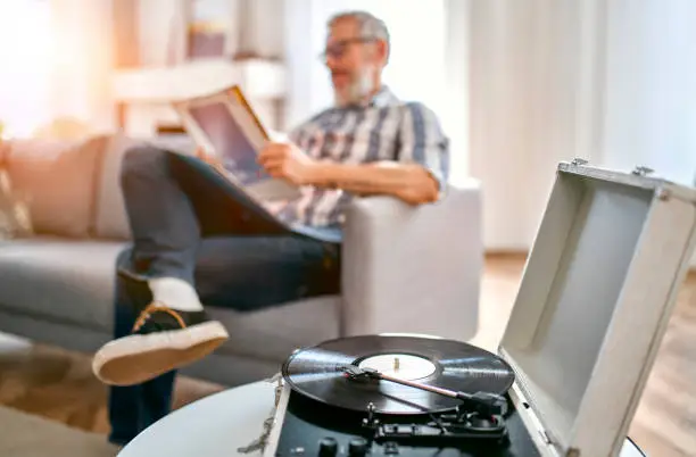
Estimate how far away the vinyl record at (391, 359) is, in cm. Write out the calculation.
Endpoints: (281, 374), (513, 374)
Real size ≈ 24.3 cm
Size in pixels = 513 - 281 = 232 px
Focal length ≈ 760 px
Distance from the camera = focal length · real size / size in pixels = 760 · 24.3 / 232 = 79.6 cm
